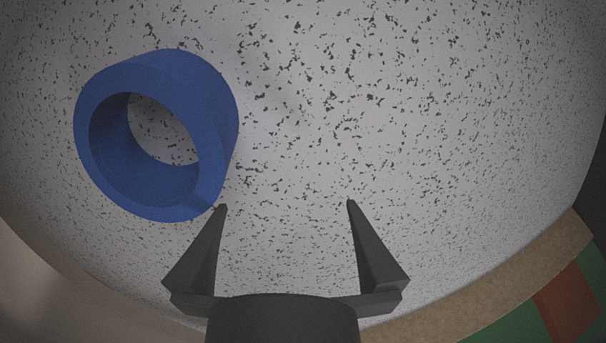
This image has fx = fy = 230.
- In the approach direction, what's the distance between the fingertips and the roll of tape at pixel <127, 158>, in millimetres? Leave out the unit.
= 16
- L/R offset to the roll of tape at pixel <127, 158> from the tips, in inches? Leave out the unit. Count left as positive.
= +5
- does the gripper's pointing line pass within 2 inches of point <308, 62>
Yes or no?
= No
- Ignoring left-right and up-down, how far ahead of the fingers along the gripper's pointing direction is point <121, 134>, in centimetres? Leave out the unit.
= 2
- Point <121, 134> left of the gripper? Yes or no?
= Yes
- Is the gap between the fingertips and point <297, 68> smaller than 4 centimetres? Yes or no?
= No
